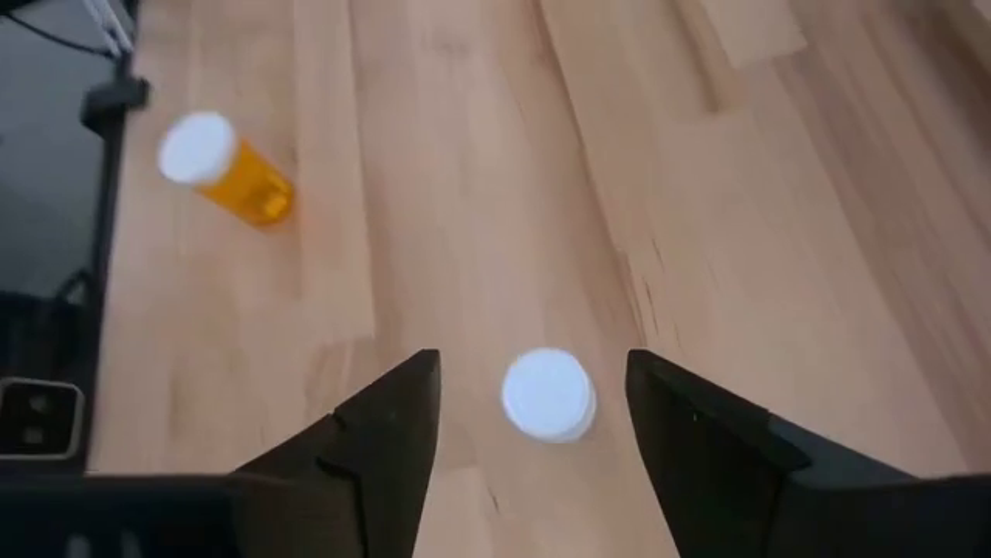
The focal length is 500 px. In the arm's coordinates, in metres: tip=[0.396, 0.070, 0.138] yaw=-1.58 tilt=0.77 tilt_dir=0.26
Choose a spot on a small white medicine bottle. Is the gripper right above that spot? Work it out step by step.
Small white medicine bottle: at (547, 392)
Going straight down, the gripper lands at: (576, 411)
Error right in the image ≈ -0.010 m
Error up in the image ≈ 0.007 m
Image right, in the arm's axes = (cos(yaw), sin(yaw)) = (cos(-1.58), sin(-1.58)) = (-0.009, -1.000)
Image up, in the arm's axes = (-sin(yaw), cos(yaw)) = (1.000, -0.009)
Move = error right × image right + error up × image up = -0.010 × (-0.009, -1.000) + 0.007 × (1.000, -0.009) = (0.007, 0.010) m
Goal = tip + move = (0.396, 0.070) + (0.007, 0.010) = (0.403, 0.080) m
Distance to move = √(0.007² + 0.010²) = 0.012 m
Lined up (within 0.02 m)? 0.012 < 0.02, so yes
